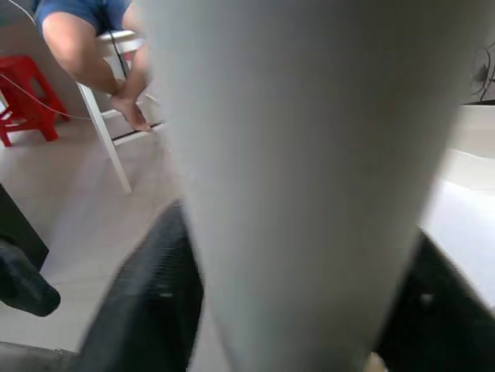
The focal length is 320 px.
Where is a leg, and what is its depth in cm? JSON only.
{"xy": [69, 35], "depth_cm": 83.2}
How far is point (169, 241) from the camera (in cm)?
6.5
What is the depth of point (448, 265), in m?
0.068
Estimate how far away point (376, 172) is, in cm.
5.9
